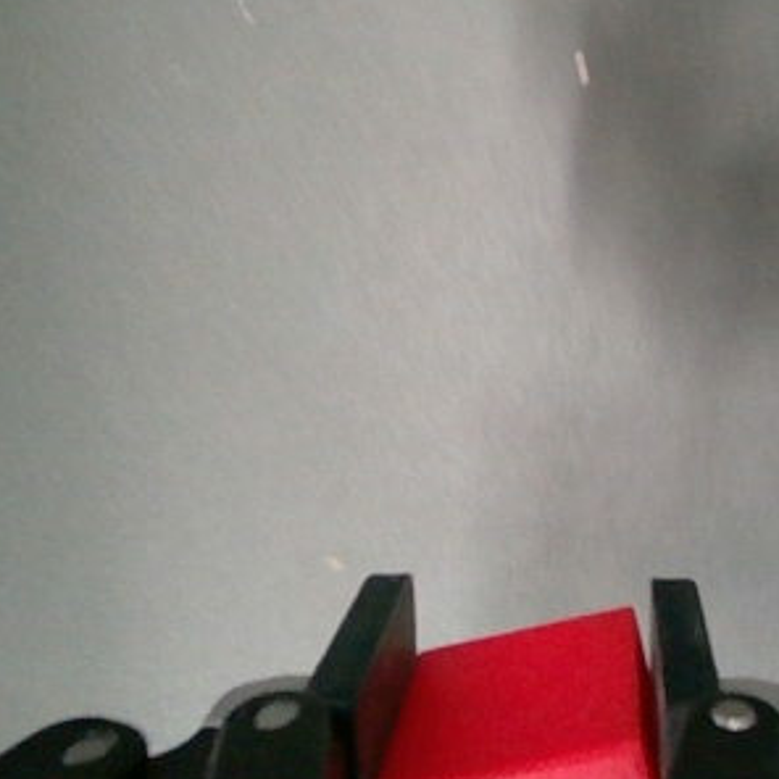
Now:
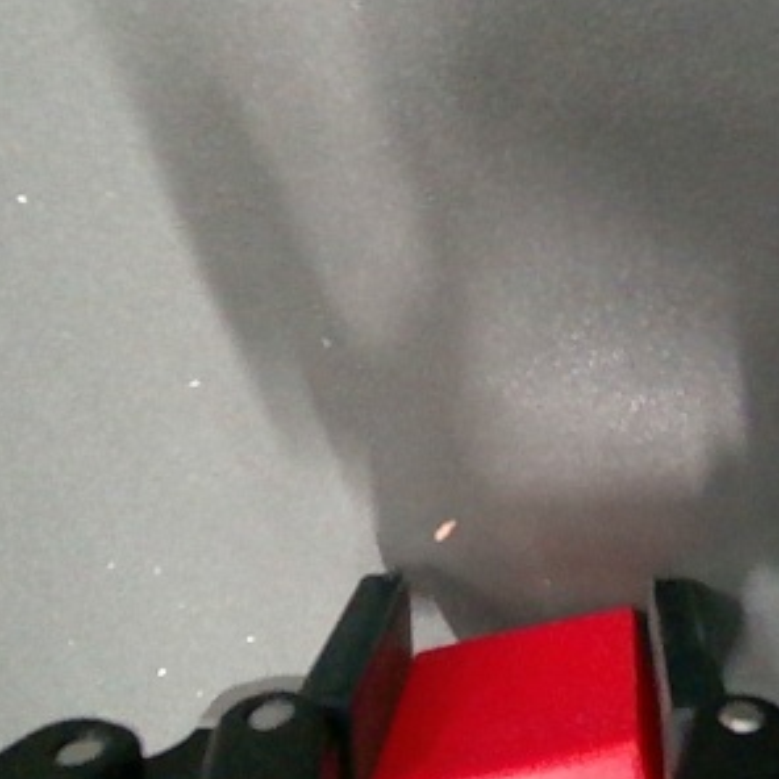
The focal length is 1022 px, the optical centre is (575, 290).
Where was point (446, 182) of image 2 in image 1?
hidden
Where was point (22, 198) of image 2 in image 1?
hidden
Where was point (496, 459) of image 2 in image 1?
hidden
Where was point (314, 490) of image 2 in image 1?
hidden
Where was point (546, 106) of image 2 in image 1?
hidden
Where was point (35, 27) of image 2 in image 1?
[416, 552]
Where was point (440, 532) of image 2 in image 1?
out of view
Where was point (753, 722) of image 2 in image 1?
on the gripper
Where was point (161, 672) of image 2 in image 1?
out of view
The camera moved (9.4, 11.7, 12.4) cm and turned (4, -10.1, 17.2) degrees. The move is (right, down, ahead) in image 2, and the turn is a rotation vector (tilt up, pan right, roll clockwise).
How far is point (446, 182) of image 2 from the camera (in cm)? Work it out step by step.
In image 1: hidden, so can't triangulate
Estimated depth ≈ 12.6 cm
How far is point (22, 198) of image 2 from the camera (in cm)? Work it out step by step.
In image 1: hidden, so can't triangulate
Estimated depth ≈ 13.6 cm
